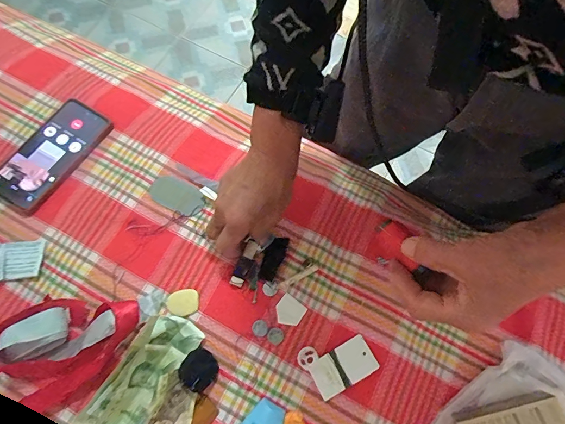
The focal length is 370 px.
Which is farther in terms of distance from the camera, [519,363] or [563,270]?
[519,363]

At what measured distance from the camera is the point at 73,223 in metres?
0.487

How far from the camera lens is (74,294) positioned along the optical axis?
0.458 metres

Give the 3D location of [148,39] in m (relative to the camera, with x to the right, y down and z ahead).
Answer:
(-0.532, -0.686, 1.509)

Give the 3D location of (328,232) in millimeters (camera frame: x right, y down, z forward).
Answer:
(61, 26, 471)

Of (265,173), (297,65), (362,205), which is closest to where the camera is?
(297,65)

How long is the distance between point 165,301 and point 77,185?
7.93 inches

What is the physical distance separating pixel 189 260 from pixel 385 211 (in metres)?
0.261

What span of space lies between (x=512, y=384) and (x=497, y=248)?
235mm

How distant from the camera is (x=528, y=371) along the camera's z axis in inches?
15.58

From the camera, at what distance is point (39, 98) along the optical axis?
1.802ft

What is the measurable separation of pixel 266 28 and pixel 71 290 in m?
0.376

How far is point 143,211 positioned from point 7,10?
1.672ft

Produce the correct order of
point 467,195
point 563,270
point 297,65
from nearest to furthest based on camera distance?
1. point 563,270
2. point 297,65
3. point 467,195

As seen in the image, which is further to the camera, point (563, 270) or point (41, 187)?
point (41, 187)

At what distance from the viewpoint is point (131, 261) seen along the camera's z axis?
0.471m

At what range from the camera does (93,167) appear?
1.684 ft

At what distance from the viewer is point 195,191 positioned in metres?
0.497

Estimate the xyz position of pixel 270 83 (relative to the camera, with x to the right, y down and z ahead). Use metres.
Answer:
(-0.011, -0.120, 0.347)

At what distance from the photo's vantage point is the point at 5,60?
0.593m

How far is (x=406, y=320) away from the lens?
42.8 cm

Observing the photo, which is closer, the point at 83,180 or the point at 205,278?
the point at 205,278

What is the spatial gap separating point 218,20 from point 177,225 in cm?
137.8
